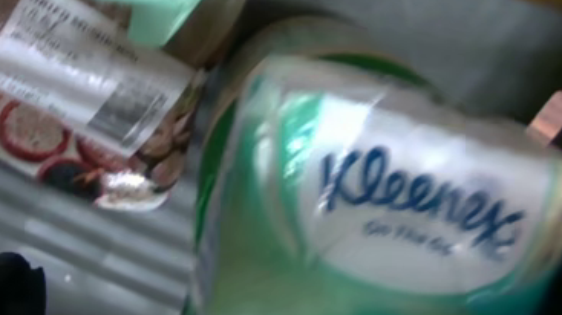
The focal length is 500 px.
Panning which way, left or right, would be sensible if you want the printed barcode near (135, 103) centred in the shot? Left
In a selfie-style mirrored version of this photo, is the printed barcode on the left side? No
